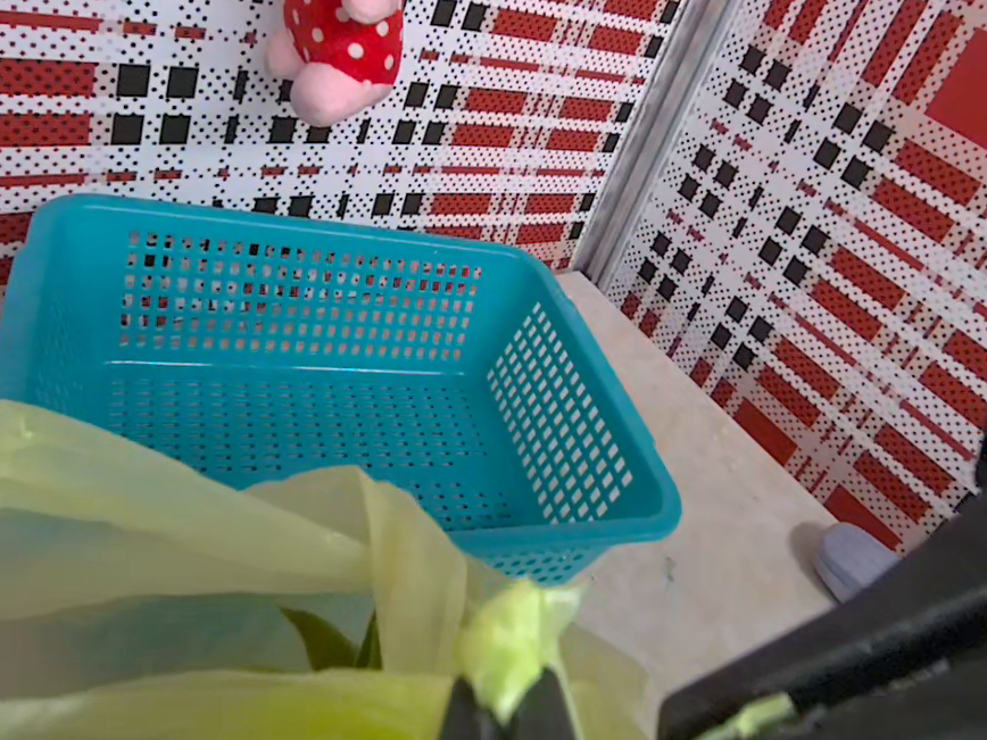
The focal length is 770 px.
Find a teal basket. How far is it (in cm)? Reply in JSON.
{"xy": [272, 346], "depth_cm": 56.0}
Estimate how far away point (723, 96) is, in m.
0.765
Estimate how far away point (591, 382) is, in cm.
52.5
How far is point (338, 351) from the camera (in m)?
0.583
